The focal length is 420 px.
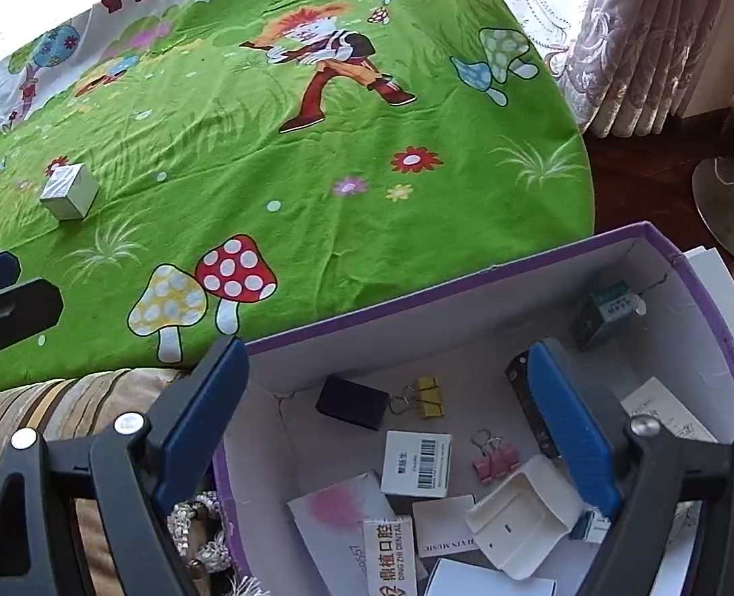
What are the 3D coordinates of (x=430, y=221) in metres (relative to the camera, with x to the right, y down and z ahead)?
(0.041, -0.049, 0.262)

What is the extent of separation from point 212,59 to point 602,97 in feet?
2.91

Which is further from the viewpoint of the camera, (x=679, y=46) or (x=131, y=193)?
(x=679, y=46)

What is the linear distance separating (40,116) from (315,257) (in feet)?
1.77

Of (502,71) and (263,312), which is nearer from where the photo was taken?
(263,312)

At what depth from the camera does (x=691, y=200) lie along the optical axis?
2.930ft

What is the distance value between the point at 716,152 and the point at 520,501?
142.1cm

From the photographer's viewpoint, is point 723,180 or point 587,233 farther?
point 723,180

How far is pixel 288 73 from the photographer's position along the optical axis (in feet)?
1.19

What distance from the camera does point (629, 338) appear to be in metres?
0.29

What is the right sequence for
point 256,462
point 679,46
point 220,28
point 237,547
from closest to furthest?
point 237,547 < point 256,462 < point 220,28 < point 679,46

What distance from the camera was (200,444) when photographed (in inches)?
3.45

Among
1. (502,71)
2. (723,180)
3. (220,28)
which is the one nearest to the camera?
(502,71)

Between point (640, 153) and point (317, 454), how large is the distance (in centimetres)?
119.3

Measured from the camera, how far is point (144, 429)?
75 mm

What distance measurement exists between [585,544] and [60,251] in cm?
49.1

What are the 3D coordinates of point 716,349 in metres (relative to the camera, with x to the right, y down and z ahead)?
(0.222, 0.046, 0.197)

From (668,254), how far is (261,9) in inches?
21.89

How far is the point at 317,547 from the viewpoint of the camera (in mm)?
246

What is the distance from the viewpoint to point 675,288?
0.23m

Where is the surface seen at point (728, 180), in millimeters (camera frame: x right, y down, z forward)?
(1138, -311, 895)

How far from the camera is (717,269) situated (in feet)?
1.04

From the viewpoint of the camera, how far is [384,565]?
0.22m
